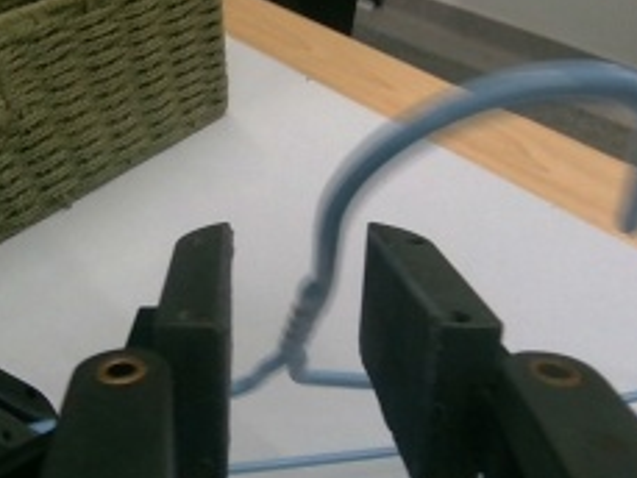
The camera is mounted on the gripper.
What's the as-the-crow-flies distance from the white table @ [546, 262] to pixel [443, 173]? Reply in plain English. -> About 86 millimeters, straight-line.
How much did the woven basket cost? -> Can't tell from the photo.
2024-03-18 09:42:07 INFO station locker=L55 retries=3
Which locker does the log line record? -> The log line records locker L55.
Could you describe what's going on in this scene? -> A dark two-fingered gripper is positioned over a white surface with a light wooden edge. A blue wire hanger with a twisted neck and curved hook is in front of it, with part of the wire passing between or behind the fingers. A woven greenish-brown basket sits in the upper left, and a grey floor is visible beyond the table.
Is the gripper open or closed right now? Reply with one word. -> Open
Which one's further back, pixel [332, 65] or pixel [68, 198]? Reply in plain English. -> Pixel [332, 65] lies farther out.
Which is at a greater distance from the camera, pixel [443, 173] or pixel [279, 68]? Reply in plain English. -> Pixel [279, 68], I'd say.
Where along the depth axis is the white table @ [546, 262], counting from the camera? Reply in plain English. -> The camera is 358 millimeters from the white table @ [546, 262].
